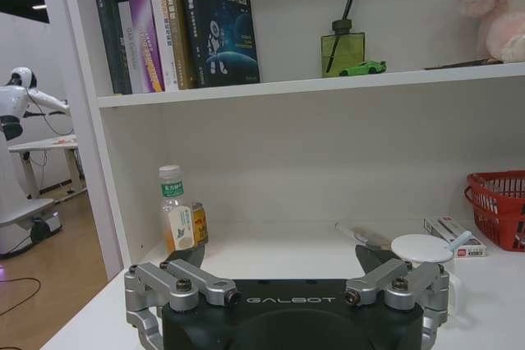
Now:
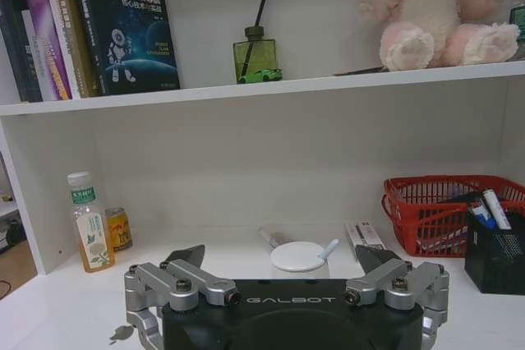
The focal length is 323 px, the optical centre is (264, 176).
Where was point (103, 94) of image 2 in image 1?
[200, 86]
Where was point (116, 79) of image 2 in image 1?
[213, 71]
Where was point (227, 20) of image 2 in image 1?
[312, 13]
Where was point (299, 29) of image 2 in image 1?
[385, 23]
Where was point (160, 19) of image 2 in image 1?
[245, 12]
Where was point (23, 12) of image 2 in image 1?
[120, 4]
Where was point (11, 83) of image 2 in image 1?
[106, 75]
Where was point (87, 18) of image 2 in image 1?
[191, 9]
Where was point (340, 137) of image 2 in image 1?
[421, 132]
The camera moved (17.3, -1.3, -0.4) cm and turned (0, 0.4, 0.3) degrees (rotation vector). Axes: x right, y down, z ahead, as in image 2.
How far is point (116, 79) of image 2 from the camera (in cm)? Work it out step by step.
In image 1: (213, 71)
Lens distortion: small
With the camera's turn undone = (213, 71) rotated by (0, -0.4, -0.3) degrees = (210, 71)
Parallax in x = 210 - 116 = 94 px
Pixels from centre = 210 - 264 = -54 px
Depth = (focal length × move right - pixels from centre × move ahead) / parallax = (323 × 17.3 - (-54) × (-0.4)) / 94 = (5587.9 - 21.6) / 94 = 5566.3 / 94 = 59.2 cm
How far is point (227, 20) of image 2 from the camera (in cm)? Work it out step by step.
In image 1: (312, 13)
Lens distortion: small
With the camera's turn undone = (312, 13) rotated by (0, -0.4, -0.3) degrees = (309, 13)
Parallax in x = 309 - 227 = 82 px
Pixels from centre = 309 - 264 = 45 px
Depth = (focal length × move right - pixels from centre × move ahead) / parallax = (323 × 17.3 - 45 × (-0.4)) / 82 = (5587.9 - (-18)) / 82 = 5605.9 / 82 = 68.4 cm
